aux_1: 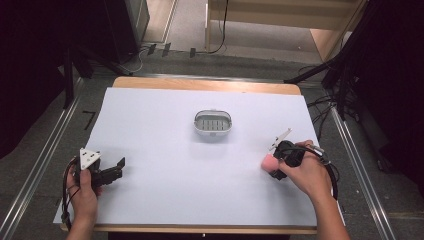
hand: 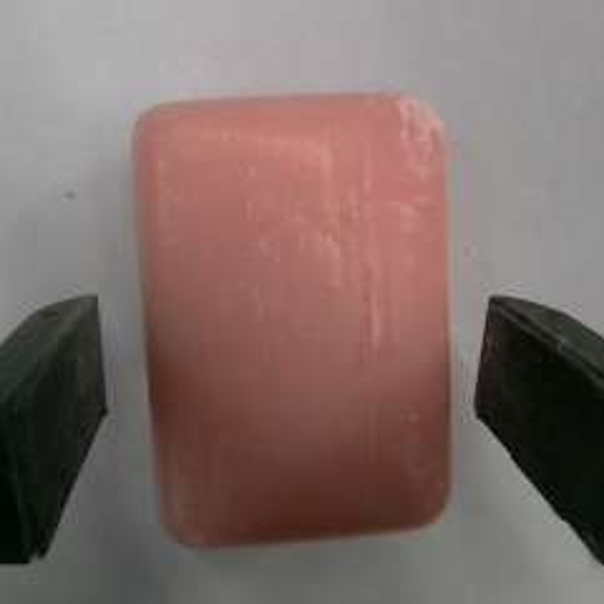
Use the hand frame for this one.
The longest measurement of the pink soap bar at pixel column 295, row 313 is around 7.3cm.
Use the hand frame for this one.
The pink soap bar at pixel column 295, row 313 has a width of 5.0cm.
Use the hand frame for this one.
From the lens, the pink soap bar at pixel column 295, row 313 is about 8.9cm away.
